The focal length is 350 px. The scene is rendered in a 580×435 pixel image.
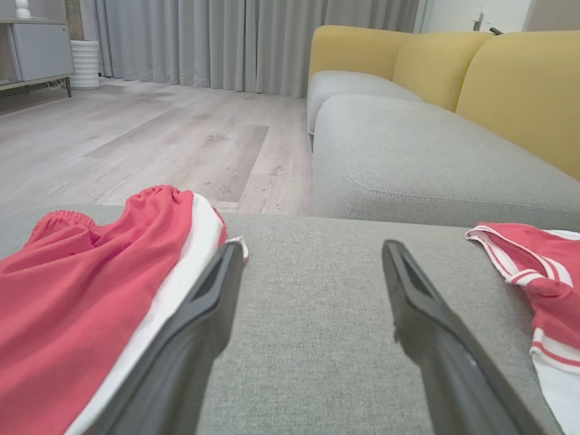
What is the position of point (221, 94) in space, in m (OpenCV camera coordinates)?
(-0.611, -1.110, 3.216)

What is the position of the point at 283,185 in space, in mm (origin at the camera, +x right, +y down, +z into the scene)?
(-24, -128, 1431)

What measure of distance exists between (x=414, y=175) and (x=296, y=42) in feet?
10.225

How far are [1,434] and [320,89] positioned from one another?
76.20 inches

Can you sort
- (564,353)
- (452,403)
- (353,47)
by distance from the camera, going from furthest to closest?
(353,47)
(564,353)
(452,403)

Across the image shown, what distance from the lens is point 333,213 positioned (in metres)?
0.656

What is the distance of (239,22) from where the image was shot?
325.8 cm

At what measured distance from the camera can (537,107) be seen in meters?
0.958

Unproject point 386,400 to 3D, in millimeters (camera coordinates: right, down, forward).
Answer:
(52, 100, 185)

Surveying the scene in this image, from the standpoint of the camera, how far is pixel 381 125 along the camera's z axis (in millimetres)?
912

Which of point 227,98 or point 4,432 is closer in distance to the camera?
point 4,432

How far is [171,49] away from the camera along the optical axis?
3380 mm

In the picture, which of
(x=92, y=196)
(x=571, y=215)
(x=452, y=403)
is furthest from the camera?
(x=92, y=196)

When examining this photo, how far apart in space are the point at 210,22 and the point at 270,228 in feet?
11.464

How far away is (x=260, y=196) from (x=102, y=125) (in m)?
1.204

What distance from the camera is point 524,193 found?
0.607 metres

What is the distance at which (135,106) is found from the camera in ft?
8.113

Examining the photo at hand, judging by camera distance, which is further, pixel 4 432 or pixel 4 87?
pixel 4 87

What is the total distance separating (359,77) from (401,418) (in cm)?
222.8

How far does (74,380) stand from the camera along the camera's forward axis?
0.546ft

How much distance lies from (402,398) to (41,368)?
17.9 centimetres

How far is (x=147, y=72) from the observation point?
3476mm
